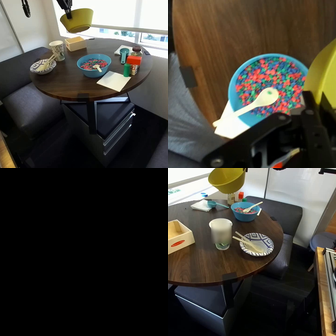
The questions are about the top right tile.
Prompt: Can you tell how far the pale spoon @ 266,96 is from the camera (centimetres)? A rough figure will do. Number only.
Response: 42

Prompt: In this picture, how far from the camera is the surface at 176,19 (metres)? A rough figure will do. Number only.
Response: 0.41

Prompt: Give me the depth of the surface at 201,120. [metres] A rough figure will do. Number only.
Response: 1.28

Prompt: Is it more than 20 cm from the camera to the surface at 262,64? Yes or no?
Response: Yes.

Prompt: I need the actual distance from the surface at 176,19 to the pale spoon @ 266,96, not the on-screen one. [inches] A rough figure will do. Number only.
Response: 9

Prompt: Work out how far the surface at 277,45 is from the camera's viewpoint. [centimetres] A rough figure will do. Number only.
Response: 42

